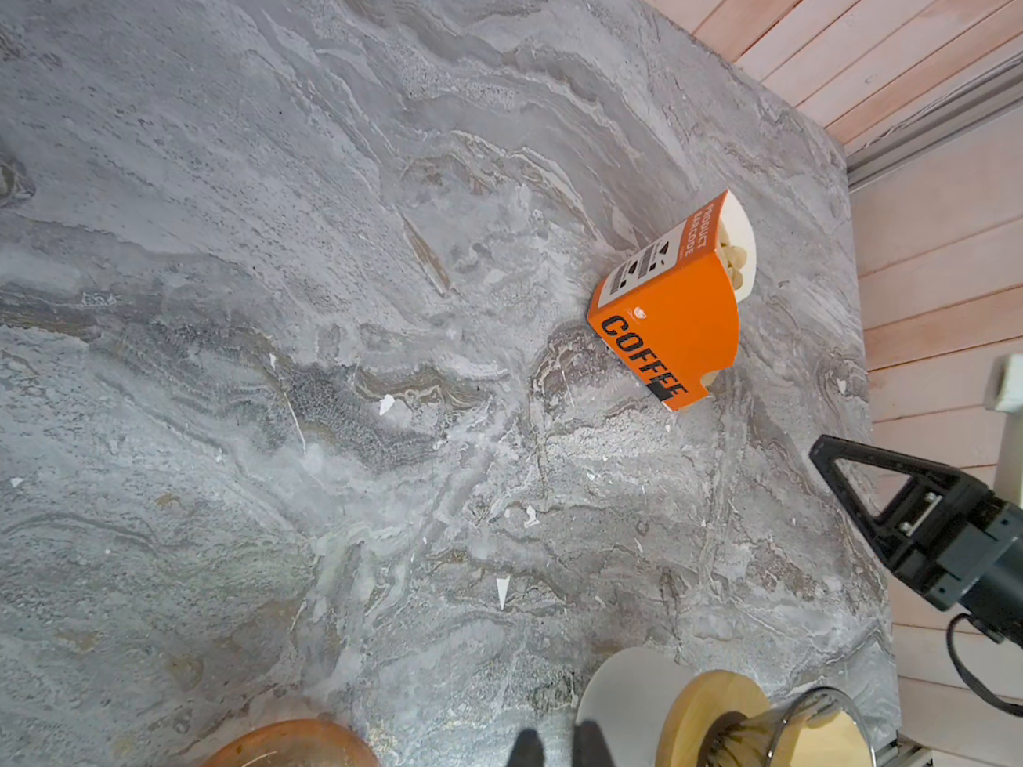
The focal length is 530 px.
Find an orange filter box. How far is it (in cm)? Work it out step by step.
Position in the image: (664, 316)
Endpoints: (648, 245), (738, 343)
Size in pixels = sqrt((738 - 648)^2 + (343 - 245)^2) = 133 px
Actual size ≈ 9.0 cm
Depth = focal length * actual size / size in pixels = 530 * 9.0 / 133 = 35.9 cm
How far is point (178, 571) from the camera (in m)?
0.248
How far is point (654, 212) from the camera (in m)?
0.469
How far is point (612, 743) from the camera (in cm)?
32.6
